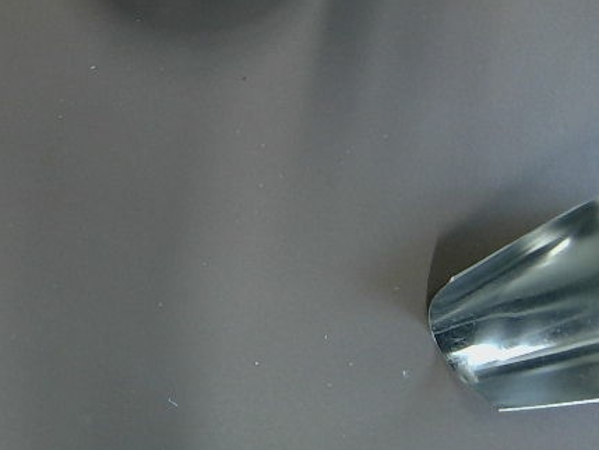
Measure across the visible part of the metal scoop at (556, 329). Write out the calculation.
Actual size: about 9.3 cm
Endpoints: (544, 222), (566, 405)
Apparent size = sqrt((566 - 544)^2 + (405 - 222)^2) = 184 px
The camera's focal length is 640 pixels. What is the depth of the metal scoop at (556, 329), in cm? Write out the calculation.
Depth = focal length * actual size / apparent size = 640 * 9.3 / 184 = 32.3 cm
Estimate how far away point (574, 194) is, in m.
0.34
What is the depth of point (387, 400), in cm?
33.8
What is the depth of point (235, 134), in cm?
34.0
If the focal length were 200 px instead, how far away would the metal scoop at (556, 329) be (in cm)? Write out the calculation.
Depth = focal length * actual size / apparent size = 200 * 9.3 / 184 = 10.1 cm
